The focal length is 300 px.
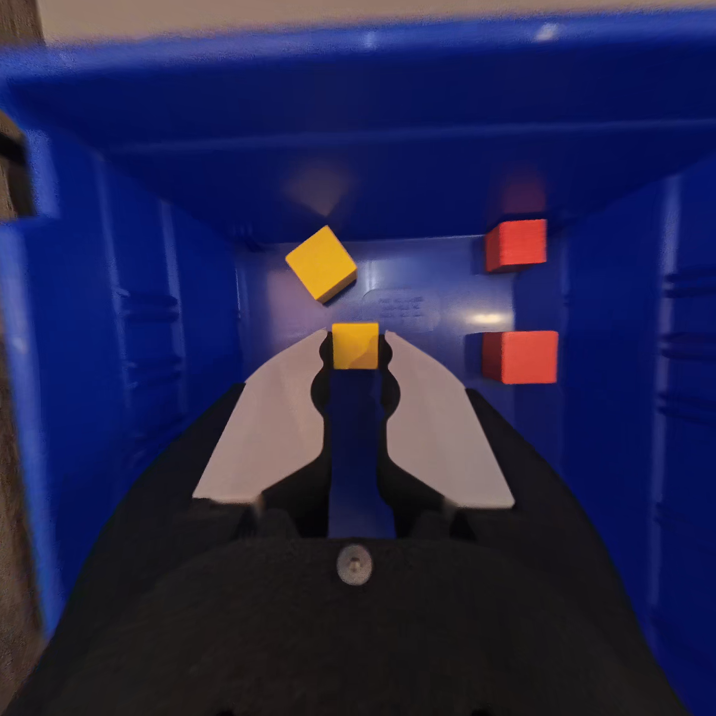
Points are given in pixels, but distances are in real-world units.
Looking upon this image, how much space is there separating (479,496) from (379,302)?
0.121 metres

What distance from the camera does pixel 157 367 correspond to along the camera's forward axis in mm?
110

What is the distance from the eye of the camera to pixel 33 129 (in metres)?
0.074

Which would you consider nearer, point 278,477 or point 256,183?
point 278,477

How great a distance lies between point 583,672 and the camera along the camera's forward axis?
0.130 feet

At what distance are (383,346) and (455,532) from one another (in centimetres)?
7.1

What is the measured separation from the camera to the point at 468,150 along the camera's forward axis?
0.097m

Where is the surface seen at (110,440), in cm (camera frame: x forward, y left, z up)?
(9.1, 7.5, -2.5)

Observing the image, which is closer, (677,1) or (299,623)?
(299,623)

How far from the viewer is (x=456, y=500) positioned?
6.3 cm

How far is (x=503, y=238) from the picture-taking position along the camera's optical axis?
0.145 m

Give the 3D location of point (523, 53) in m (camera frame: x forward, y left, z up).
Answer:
(0.066, -0.036, 0.067)

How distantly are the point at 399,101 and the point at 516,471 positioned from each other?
0.096 meters

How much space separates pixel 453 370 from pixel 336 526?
0.115 m

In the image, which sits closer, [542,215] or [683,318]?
[683,318]

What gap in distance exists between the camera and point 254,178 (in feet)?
0.351

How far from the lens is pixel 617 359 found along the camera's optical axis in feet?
0.454

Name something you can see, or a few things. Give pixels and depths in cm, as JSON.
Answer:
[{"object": "larger yellow cube", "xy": [321, 269], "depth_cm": 14.1}, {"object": "small yellow cube", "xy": [355, 345], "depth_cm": 13.1}, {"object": "red cube", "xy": [516, 245], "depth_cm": 14.5}, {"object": "blue box", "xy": [116, 348], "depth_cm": 9.4}]
